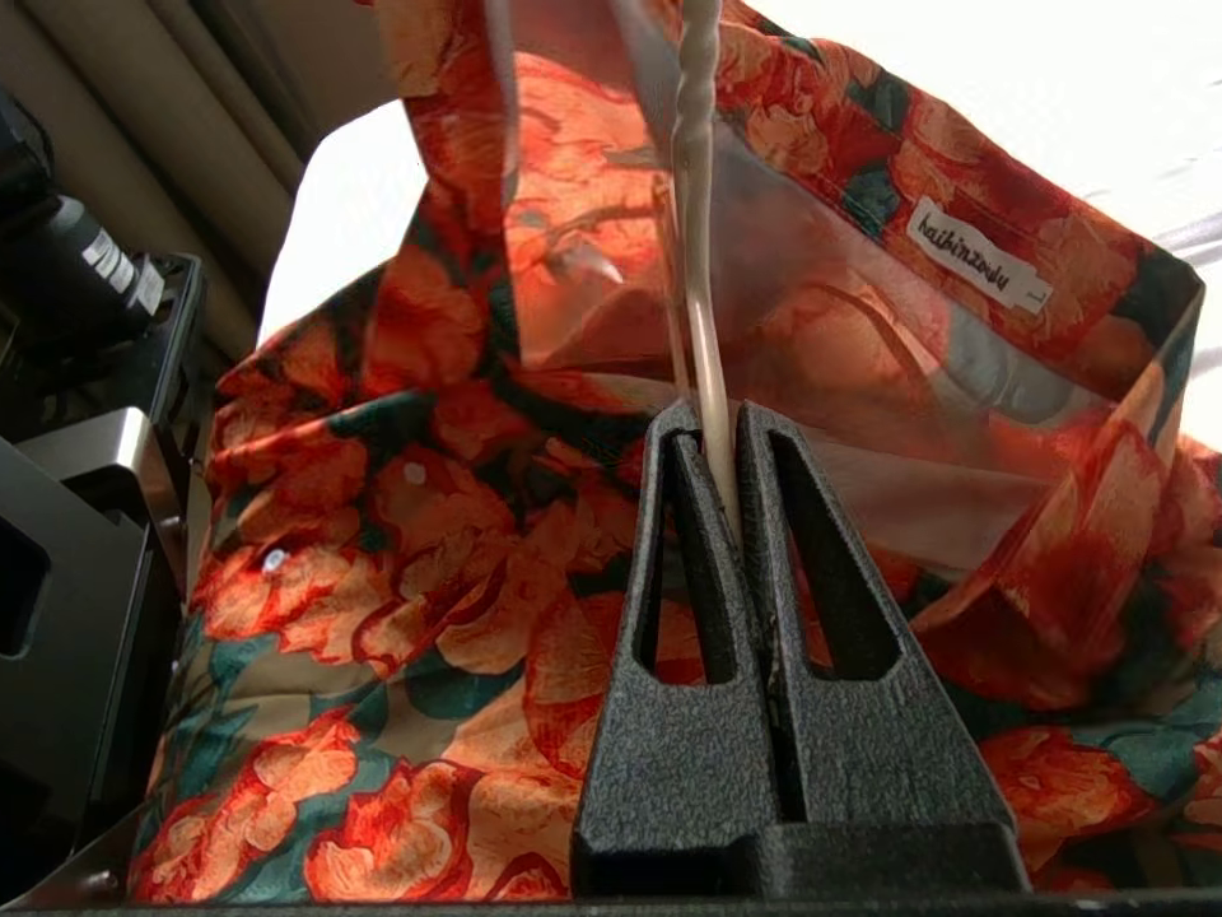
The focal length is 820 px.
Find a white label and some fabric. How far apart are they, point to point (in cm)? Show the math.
White label: at (1004, 278), depth ≈ 26.7 cm
Fabric: at (423, 473), depth ≈ 39.8 cm
Difference across the image ≈ 23.8 cm
Depth difference = 39.8 - 26.7 = 13.1 cm
Straight-line distance = √(difference across the image² + depth difference²) = √(23.8² + 13.1²) = 27.2 cm
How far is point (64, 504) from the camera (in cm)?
44.3
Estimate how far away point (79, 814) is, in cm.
38.2
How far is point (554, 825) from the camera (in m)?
0.28
